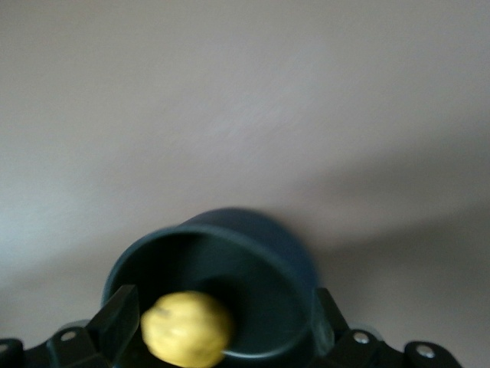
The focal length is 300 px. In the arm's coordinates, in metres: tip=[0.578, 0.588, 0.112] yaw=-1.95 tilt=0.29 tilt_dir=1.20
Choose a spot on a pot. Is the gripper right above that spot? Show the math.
Pot: at (291, 268)
Going straight down, the gripper lands at: (268, 237)
Error right in the picture ≈ 0.028 m
Error up in the picture ≈ -0.005 m
Picture right, in the arm's axes = (cos(yaw), sin(yaw)) = (cos(-1.95), sin(-1.95)) = (-0.370, -0.929)
Picture up, in the arm's axes = (-sin(yaw), cos(yaw)) = (0.929, -0.370)
Move = error right · picture right + error up · picture up = 0.028 · (-0.370, -0.929) + (-0.005) · (0.929, -0.370) = (-0.015, -0.024) m
Target = tip + move = (0.578, 0.588) + (-0.015, -0.024) = (0.563, 0.564) m
Distance to move = √((-0.015)² + (-0.024)²) = 0.028 m
Lined up (within 0.02 m)? 0.028 ≥ 0.02, so no
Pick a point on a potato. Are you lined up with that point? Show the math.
Potato: at (185, 329)
Going straight down, the gripper lands at: (268, 237)
Error right in the picture ≈ -0.045 m
Error up in the picture ≈ -0.051 m
Picture right, in the arm's axes = (cos(yaw), sin(yaw)) = (cos(-1.95), sin(-1.95)) = (-0.370, -0.929)
Picture up, in the arm's axes = (-sin(yaw), cos(yaw)) = (0.929, -0.370)
Move = error right · picture right + error up · picture up = -0.045 · (-0.370, -0.929) + (-0.051) · (0.929, -0.370) = (-0.031, 0.061) m
Target = tip + move = (0.578, 0.588) + (-0.031, 0.061) = (0.547, 0.649) m
Distance to move = √((-0.031)² + 0.061²) = 0.068 m
Lined up (within 0.02 m)? 0.068 ≥ 0.02, so no
